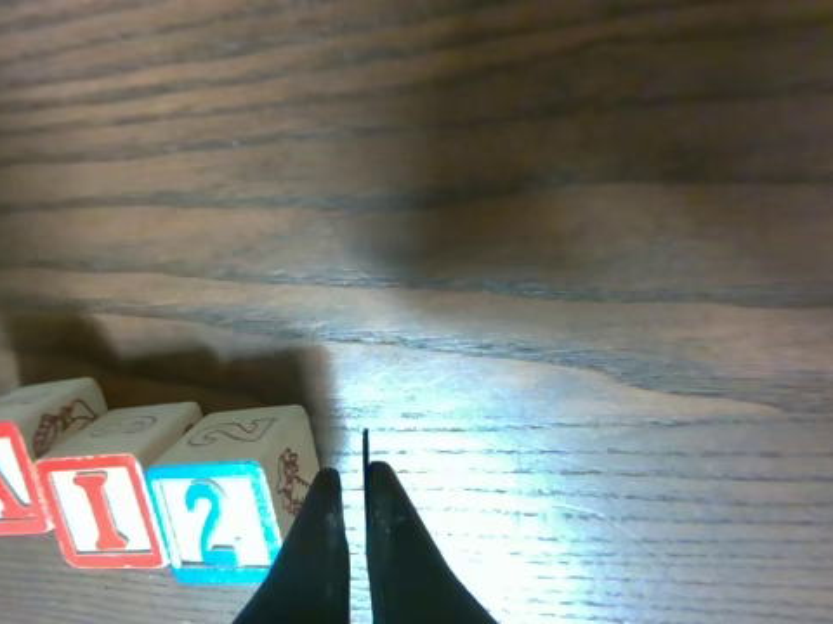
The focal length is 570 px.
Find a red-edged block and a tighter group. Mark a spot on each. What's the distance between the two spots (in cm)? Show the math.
Red-edged block: at (91, 470), depth: about 12.8 cm
Tighter group: at (163, 486), depth: about 12.4 cm
Difference across the image: about 1.8 cm
Depth difference = 12.8 - 12.4 = 0.4 cm
Total distance = sqrt(difference across the image^2 + depth difference^2) = sqrt(1.8^2 + 0.4^2) = 1.8 cm
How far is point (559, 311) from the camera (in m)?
0.123
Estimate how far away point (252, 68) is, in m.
0.128
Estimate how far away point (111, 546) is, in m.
0.132
